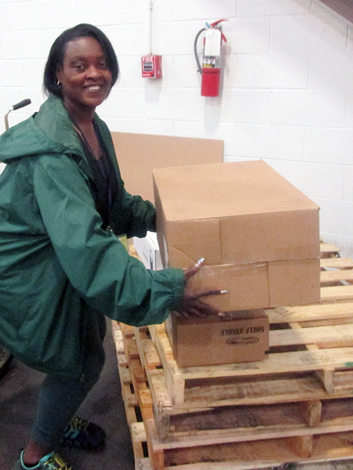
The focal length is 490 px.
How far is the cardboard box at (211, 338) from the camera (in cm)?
137.1
